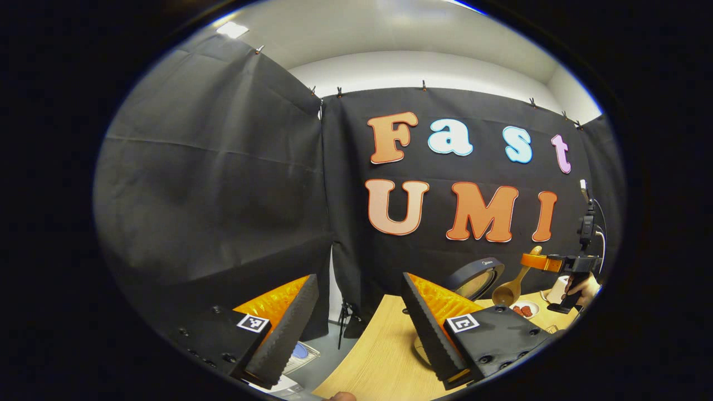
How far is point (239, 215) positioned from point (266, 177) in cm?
18.7

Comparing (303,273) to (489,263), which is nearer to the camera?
(489,263)

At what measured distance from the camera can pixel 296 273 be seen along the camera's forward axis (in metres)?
0.652

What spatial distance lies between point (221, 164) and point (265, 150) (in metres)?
0.197

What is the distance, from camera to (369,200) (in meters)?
0.853

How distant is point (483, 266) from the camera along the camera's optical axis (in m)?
0.292

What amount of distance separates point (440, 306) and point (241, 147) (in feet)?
2.080

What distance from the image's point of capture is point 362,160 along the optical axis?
2.798ft

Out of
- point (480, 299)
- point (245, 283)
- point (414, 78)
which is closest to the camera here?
point (245, 283)

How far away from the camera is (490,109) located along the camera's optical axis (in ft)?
2.029

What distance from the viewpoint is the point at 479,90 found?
2.153 feet

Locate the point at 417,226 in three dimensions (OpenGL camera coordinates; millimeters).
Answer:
(272, -127, -763)

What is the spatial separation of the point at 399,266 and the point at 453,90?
3.654 ft

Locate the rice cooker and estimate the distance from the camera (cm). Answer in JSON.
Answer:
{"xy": [476, 275], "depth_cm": 28.4}

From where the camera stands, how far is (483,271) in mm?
284

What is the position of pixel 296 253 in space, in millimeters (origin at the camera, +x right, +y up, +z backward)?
(-244, -235, -657)

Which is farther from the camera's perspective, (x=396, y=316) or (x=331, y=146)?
(x=331, y=146)

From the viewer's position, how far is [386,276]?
84.0cm

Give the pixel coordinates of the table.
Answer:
(379, 356)
